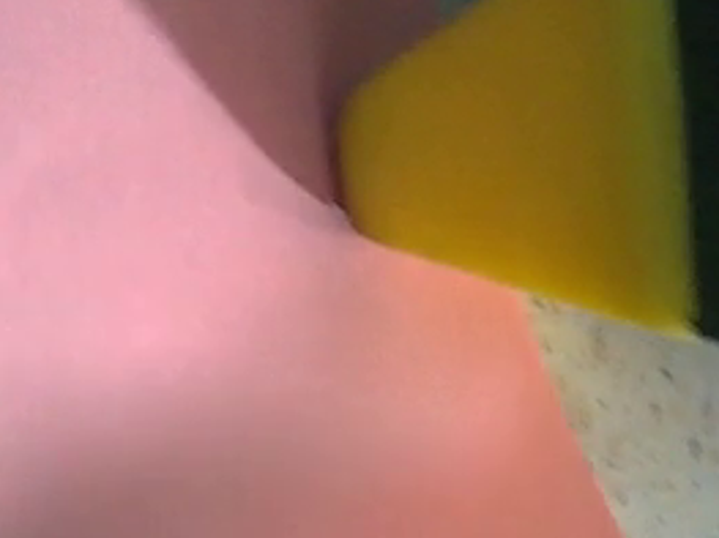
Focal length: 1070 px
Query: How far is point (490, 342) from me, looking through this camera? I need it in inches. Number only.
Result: 5.0
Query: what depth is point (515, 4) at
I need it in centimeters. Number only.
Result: 9.6
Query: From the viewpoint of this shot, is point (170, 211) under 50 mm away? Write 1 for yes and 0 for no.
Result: 0
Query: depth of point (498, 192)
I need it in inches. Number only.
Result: 3.9
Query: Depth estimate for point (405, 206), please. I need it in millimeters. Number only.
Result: 109
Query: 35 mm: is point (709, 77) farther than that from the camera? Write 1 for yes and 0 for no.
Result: 1
